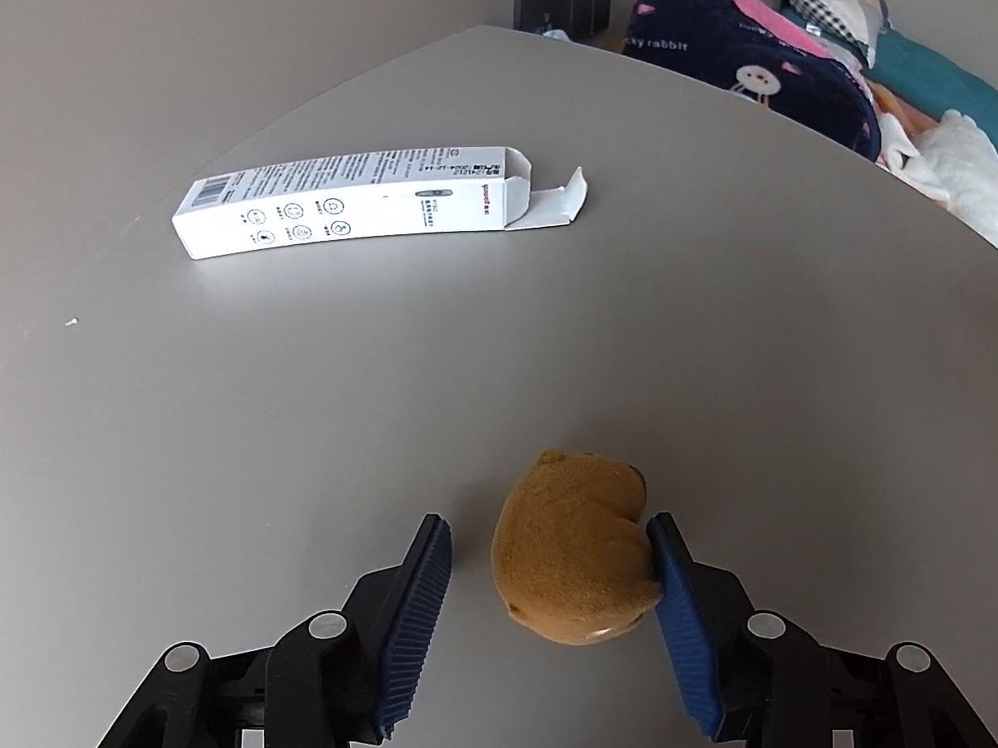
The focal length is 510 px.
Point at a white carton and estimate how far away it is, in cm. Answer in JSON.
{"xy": [408, 191], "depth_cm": 16.2}
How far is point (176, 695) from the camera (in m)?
0.05
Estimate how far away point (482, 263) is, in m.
0.18
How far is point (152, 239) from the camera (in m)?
0.18
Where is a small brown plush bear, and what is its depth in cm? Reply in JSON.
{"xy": [573, 565], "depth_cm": 10.2}
